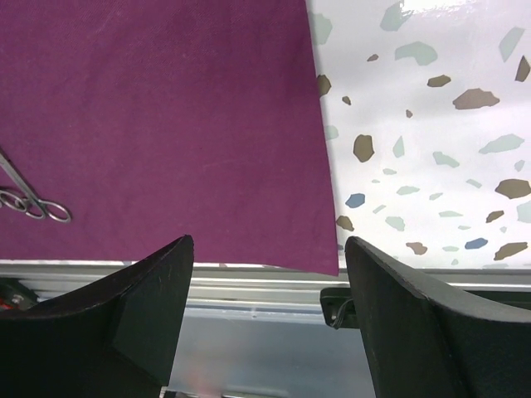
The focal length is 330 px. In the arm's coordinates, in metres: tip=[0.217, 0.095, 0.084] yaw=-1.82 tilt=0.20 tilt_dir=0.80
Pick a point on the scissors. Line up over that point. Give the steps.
Scissors: pixel (26, 203)
Going straight down, the gripper lands at: (291, 148)
Error right in the image ~ -0.237 m
Error up in the image ~ -0.088 m
Image right, in the arm's axes = (cos(yaw), sin(yaw)) = (cos(-1.82), sin(-1.82)) = (-0.247, -0.969)
Image up, in the arm's axes = (-sin(yaw), cos(yaw)) = (0.969, -0.247)
Move = error right * image right + error up * image up = -0.237 * (-0.247, -0.969) + (-0.088) * (0.969, -0.247) = (-0.027, 0.251) m
New position = tip + move = (0.217, 0.095) + (-0.027, 0.251) = (0.190, 0.346) m
Length of the move = sqrt((-0.027)**2 + 0.251**2) = 0.252 m
Already lined up (within 0.02 m)? 0.252 >= 0.02, so no
